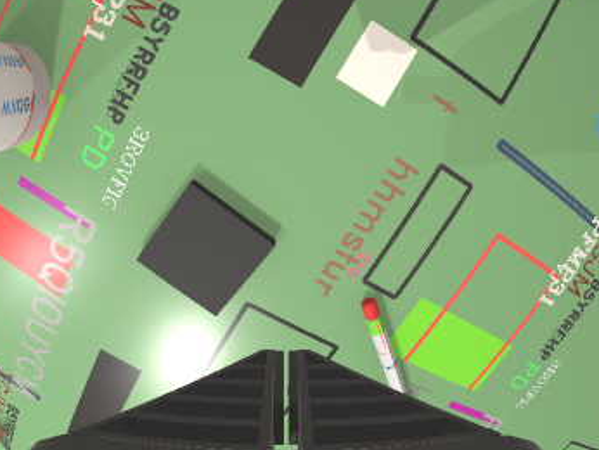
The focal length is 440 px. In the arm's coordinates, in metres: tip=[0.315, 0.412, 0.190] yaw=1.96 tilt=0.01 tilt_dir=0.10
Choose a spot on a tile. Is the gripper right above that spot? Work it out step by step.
Tile: pixel (205, 248)
Going straight down, the gripper lands at: (286, 246)
Gap right in the image ≈ -0.036 m
Gap up in the image ≈ 0.002 m
Image right, in the arm's axes = (cos(yaw), sin(yaw)) = (cos(1.96), sin(1.96)) = (-0.379, 0.925)
Image up, in the arm's axes = (-sin(yaw), cos(yaw)) = (-0.925, -0.379)
Move = gap right × image right + gap up × image up = -0.036 × (-0.379, 0.925) + 0.002 × (-0.925, -0.379) = (0.012, -0.034) m
Target = tip + move = (0.315, 0.412) + (0.012, -0.034) = (0.327, 0.378) m
Distance to move = √(0.012² + (-0.034)²) = 0.036 m
Lined up (within 0.02 m)? 0.036 ≥ 0.02, so no
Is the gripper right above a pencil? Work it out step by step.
Pencil: pixel (383, 343)
Going straight down, the gripper lands at: (286, 246)
Gap right in the image ≈ 0.048 m
Gap up in the image ≈ -0.050 m
Image right, in the arm's axes = (cos(yaw), sin(yaw)) = (cos(1.96), sin(1.96)) = (-0.379, 0.925)
Image up, in the arm's axes = (-sin(yaw), cos(yaw)) = (-0.925, -0.379)
Move = gap right × image right + gap up × image up = 0.048 × (-0.379, 0.925) + (-0.050) × (-0.925, -0.379) = (0.028, 0.063) m
Target = tip + move = (0.315, 0.412) + (0.028, 0.063) = (0.343, 0.475) m
Distance to move = √(0.028² + 0.063²) = 0.069 m
Lined up (within 0.02 m)? 0.069 ≥ 0.02, so no
